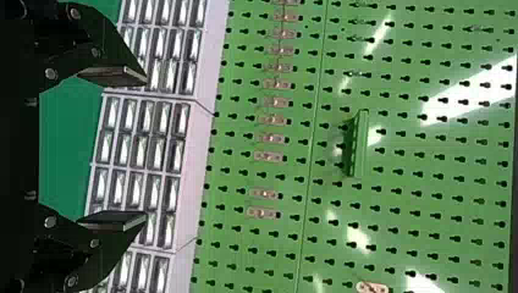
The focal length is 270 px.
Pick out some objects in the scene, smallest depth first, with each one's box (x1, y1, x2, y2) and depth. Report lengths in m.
clear glass block: [150, 256, 170, 293]; 0.546 m
clear glass block: [132, 254, 150, 292]; 0.551 m
clear glass block: [158, 214, 175, 249]; 0.558 m
clear glass block: [162, 177, 180, 214]; 0.566 m
clear glass block: [167, 139, 184, 173]; 0.567 m
clear glass block: [147, 175, 161, 211]; 0.569 m
clear glass block: [127, 172, 144, 209]; 0.573 m
clear glass block: [172, 104, 191, 137]; 0.574 m
clear glass block: [154, 103, 172, 136]; 0.574 m
clear glass block: [160, 60, 178, 94]; 0.580 m
clear glass block: [93, 168, 109, 203]; 0.580 m
clear glass block: [115, 133, 132, 166]; 0.580 m
clear glass block: [138, 101, 154, 133]; 0.582 m
clear glass block: [97, 131, 114, 164]; 0.583 m
clear glass block: [180, 62, 197, 95]; 0.583 m
clear glass block: [120, 100, 137, 132]; 0.587 m
clear glass block: [186, 29, 202, 62]; 0.592 m
clear glass block: [104, 96, 120, 128]; 0.592 m

